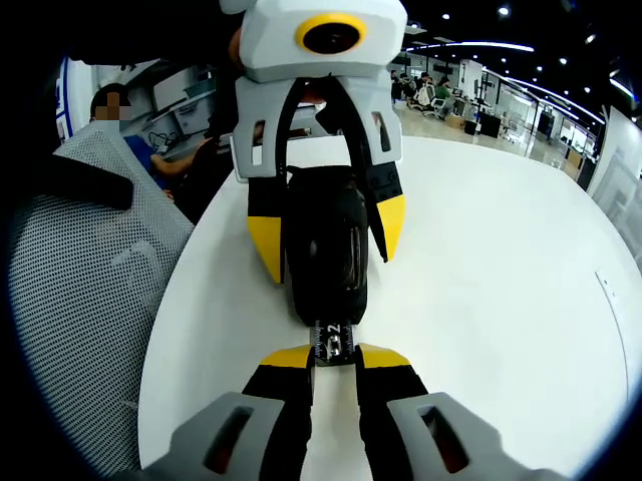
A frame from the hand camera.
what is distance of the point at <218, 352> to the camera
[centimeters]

That's 12.4 centimeters.

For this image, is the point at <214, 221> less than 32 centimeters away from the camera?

yes

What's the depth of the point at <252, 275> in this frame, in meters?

0.173 meters or so.

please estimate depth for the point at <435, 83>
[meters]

The point at <435, 83> sits about 3.360 meters away.

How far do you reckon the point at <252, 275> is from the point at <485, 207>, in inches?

Roughly 11.5 inches.

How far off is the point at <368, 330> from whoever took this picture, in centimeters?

It's about 13.4 centimeters away.

